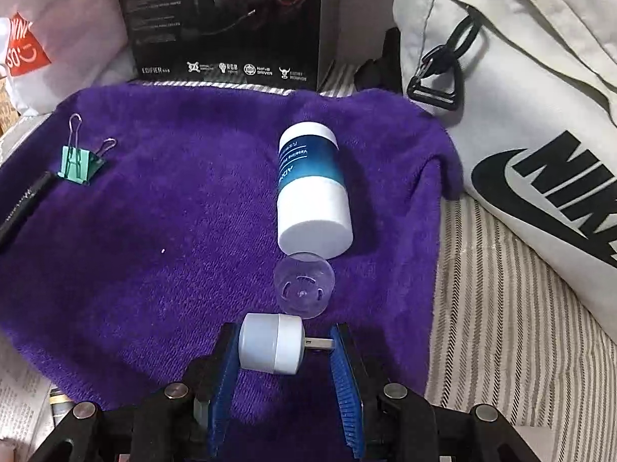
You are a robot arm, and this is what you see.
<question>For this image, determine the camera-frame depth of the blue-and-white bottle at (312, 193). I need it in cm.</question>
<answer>14.1</answer>
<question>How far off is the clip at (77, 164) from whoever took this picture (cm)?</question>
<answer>19.5</answer>
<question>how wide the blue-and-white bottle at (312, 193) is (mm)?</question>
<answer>34</answer>
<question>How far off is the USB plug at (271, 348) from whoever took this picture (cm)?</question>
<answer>11.1</answer>
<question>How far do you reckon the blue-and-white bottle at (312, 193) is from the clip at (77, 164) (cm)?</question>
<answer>18.7</answer>
